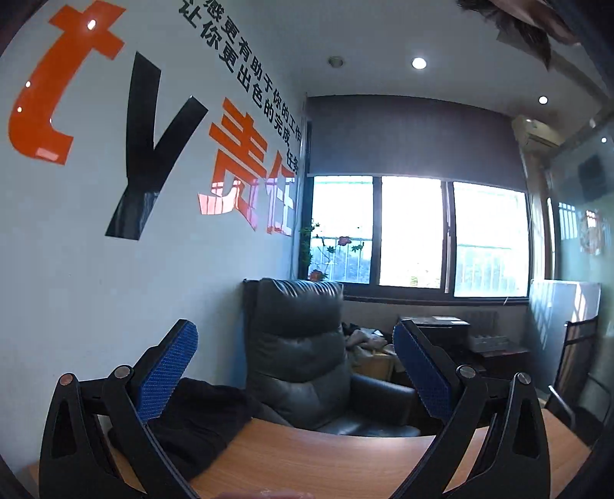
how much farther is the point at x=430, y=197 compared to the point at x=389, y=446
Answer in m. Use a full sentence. The range offset of the point at x=430, y=197 beyond the point at x=389, y=446 is 1.31 metres.
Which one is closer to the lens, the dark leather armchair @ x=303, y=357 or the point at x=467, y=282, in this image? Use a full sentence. In this photo, of the dark leather armchair @ x=303, y=357 and the point at x=467, y=282, the one closer to the camera is the dark leather armchair @ x=303, y=357.
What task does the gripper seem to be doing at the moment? None clear; it's open and empty over a desk
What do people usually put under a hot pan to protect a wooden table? A trivet
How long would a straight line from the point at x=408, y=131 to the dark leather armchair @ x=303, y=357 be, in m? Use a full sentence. The estimated distance from the dark leather armchair @ x=303, y=357 to the point at x=408, y=131 is 1.99 metres.
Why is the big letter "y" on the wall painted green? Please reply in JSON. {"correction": "The big letter y on the wall is not green; it is black."}
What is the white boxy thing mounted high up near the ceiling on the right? An air conditioner
